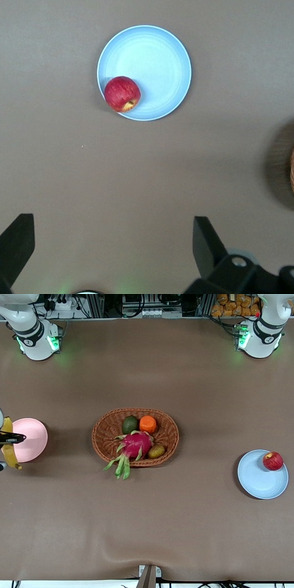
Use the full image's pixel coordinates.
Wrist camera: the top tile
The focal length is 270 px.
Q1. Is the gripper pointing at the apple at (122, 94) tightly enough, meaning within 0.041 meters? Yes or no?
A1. No.

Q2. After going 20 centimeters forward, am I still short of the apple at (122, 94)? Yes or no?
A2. Yes.

